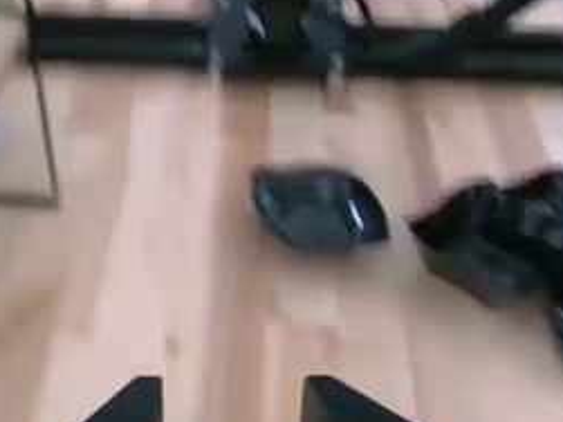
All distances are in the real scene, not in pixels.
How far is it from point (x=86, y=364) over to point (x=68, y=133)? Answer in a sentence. Point (x=68, y=133) lies at a distance from point (x=86, y=364) of about 0.251 m.
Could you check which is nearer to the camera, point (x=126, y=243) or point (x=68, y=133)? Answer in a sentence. Measured from the camera, the closer of point (x=126, y=243) and point (x=68, y=133) is point (x=126, y=243).
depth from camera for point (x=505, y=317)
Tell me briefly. The z-distance from the camera to point (x=505, y=317) is 0.488 m.
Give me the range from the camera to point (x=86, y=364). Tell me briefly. The depth at point (x=86, y=364) is 0.426 m.
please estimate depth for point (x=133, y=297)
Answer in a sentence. In this image, the depth of point (x=133, y=297) is roughly 0.472 m.
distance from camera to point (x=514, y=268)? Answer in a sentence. From where the picture was taken, point (x=514, y=268) is about 0.496 m away.
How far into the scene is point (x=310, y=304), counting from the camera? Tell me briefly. Point (x=310, y=304) sits 0.482 m from the camera.
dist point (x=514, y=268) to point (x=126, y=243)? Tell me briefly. Between point (x=514, y=268) and point (x=126, y=243), the distance is 0.260 m.
